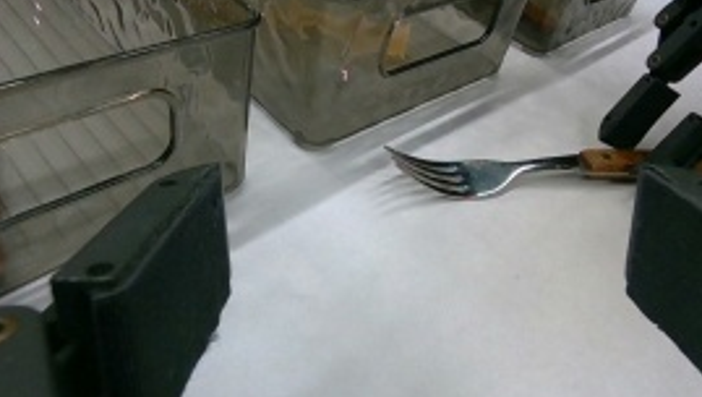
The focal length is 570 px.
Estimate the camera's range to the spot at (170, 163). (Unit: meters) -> roughly 0.196 meters
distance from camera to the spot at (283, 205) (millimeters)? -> roughly 234 millimeters
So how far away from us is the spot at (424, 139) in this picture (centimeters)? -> roughly 27.8 centimeters
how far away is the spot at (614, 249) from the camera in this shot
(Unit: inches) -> roughly 9.6 inches
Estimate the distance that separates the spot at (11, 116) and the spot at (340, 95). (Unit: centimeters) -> roughly 12.8 centimeters
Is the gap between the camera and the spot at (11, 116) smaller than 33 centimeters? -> yes
